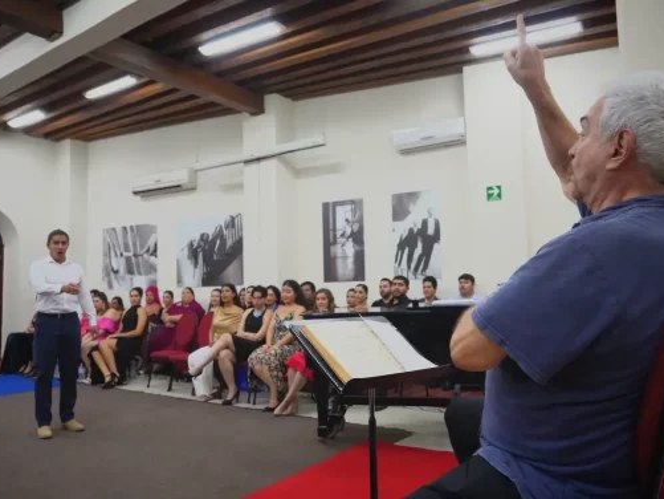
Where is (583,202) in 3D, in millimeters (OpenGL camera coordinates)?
(553, 104, -1199)

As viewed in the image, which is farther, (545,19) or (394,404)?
(545,19)

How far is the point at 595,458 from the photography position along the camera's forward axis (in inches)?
38.6

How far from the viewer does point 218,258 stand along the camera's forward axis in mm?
7705

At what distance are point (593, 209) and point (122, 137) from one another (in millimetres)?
8790

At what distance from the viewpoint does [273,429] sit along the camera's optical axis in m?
4.27

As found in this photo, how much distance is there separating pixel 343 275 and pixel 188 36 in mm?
3317

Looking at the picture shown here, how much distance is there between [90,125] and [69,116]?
1.59 feet

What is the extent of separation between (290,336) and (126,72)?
3588mm

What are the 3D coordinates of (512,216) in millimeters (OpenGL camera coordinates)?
(1878, 340, -5662)

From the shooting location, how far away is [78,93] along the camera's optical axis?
22.1 ft

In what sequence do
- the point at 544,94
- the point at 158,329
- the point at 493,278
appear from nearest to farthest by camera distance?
the point at 544,94 < the point at 493,278 < the point at 158,329

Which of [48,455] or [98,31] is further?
[98,31]

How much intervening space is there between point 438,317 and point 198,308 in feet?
14.5

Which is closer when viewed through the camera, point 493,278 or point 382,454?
point 382,454

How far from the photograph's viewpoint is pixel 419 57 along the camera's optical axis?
19.4 feet

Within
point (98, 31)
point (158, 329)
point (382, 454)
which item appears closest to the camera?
point (382, 454)

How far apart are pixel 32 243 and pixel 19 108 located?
7.83ft

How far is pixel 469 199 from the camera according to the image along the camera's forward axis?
596 centimetres

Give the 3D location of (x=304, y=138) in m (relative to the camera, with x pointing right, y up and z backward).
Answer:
(-0.37, 1.46, -7.04)

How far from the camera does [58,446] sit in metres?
3.78

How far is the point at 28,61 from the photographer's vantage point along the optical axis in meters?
5.13

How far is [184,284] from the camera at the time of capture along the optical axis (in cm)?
795
